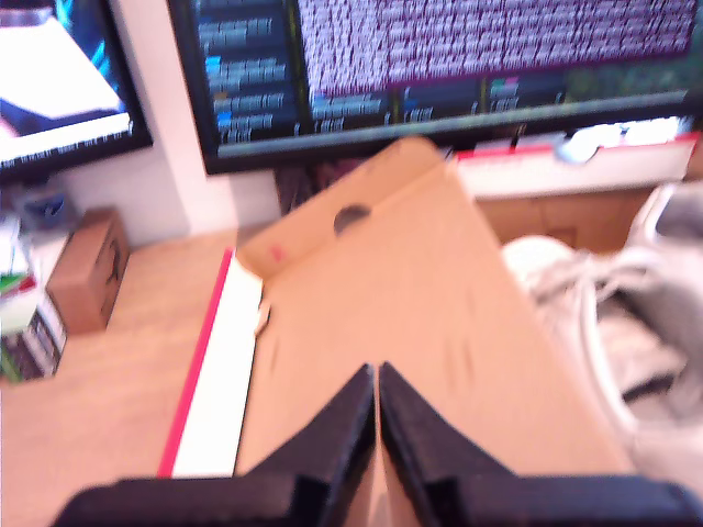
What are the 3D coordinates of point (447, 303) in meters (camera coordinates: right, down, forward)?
(0.048, 0.017, 0.283)

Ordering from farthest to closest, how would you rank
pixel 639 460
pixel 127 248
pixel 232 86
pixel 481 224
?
1. pixel 127 248
2. pixel 232 86
3. pixel 481 224
4. pixel 639 460

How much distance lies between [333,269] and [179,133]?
246mm

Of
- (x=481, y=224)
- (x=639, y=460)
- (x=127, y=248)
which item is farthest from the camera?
(x=127, y=248)

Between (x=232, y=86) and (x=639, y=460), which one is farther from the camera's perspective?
(x=232, y=86)

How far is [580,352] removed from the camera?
0.256 metres

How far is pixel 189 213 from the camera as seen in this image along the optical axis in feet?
1.857

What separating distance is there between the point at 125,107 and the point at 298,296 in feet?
0.766

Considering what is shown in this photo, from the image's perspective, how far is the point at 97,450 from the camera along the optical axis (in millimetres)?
327

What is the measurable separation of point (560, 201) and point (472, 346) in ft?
0.827

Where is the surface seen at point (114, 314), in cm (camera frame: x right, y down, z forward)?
(-22.7, 3.7, 45.5)

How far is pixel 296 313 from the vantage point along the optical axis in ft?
1.276

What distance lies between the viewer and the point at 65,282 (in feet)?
1.338

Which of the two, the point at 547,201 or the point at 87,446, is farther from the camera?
the point at 547,201

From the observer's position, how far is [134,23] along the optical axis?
0.449m

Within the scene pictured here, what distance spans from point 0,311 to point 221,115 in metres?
0.227

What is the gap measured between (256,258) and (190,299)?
7.4 cm

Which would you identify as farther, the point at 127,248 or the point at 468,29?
the point at 127,248

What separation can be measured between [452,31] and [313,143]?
14.8cm

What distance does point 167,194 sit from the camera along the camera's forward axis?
549 mm

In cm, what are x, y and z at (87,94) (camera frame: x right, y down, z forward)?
(-23.3, -15.1, 42.1)

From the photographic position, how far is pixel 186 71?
0.399 meters

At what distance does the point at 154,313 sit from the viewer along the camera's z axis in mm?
453
